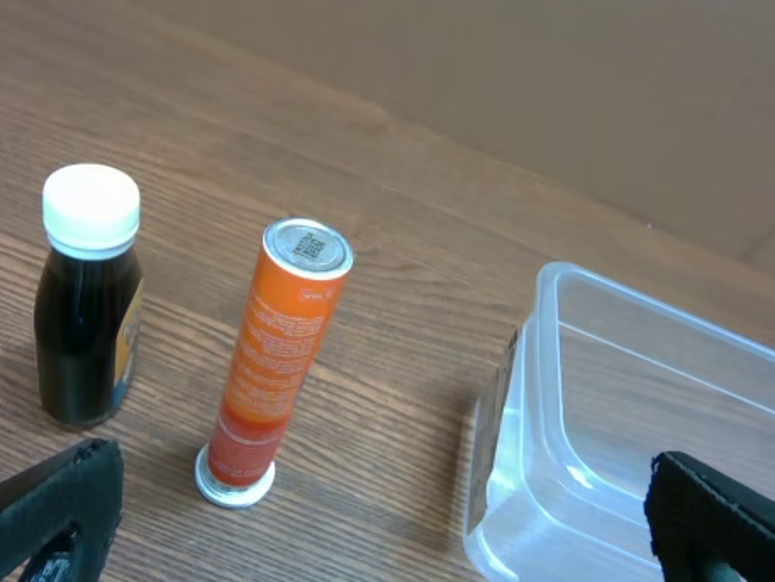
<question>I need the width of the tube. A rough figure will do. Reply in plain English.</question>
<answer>The tube is approximately 1 inch in width.</answer>
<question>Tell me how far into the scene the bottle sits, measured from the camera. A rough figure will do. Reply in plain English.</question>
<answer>The range from the camera to the bottle is 7 inches.</answer>
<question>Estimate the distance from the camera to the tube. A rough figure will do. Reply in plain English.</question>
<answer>The tube sits 7 inches from the camera.</answer>
